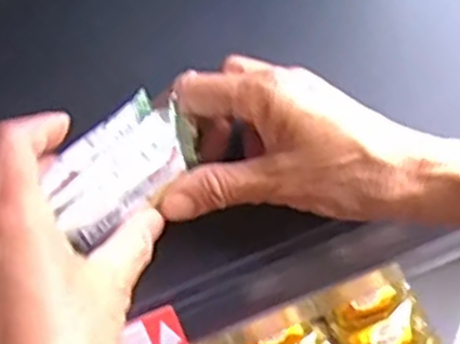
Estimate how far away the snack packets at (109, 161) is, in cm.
37.1
